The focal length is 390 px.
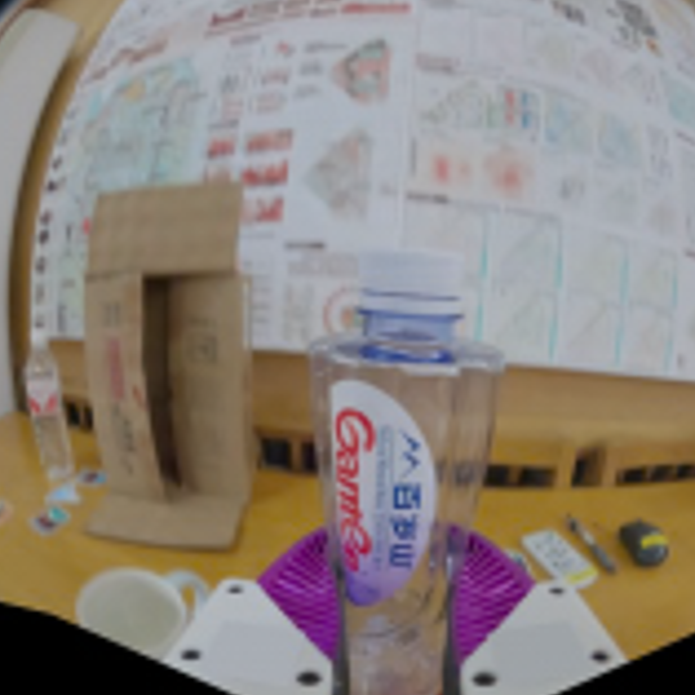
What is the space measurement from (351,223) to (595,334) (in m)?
0.417

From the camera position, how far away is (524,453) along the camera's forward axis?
55.5 centimetres

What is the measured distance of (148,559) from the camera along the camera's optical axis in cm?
33.8

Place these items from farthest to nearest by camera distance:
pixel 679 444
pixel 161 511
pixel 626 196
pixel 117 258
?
pixel 679 444, pixel 626 196, pixel 161 511, pixel 117 258

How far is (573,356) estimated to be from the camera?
53.5cm

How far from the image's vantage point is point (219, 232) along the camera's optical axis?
0.414 m

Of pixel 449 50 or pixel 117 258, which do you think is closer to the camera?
pixel 117 258

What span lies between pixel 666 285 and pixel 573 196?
0.230 m

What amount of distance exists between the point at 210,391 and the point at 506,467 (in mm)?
477

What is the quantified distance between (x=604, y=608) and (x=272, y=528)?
39.7cm

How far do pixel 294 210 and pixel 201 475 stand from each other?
15.98 inches

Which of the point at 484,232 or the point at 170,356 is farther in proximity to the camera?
the point at 484,232

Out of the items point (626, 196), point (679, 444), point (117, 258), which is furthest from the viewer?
point (679, 444)

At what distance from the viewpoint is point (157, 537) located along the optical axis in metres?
0.374

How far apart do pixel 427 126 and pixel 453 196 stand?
0.126 metres

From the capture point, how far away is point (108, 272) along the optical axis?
40.6 centimetres

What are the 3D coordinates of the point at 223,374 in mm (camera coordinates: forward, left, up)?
(452, 151, -30)

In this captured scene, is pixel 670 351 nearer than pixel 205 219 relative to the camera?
No

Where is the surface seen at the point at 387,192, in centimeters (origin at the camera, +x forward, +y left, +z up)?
(54.2, -5.4, 23.1)

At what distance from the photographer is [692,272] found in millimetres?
474

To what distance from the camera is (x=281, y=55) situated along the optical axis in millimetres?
533

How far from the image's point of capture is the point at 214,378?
1.494 feet

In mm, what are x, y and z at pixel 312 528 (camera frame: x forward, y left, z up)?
(439, 48, -221)
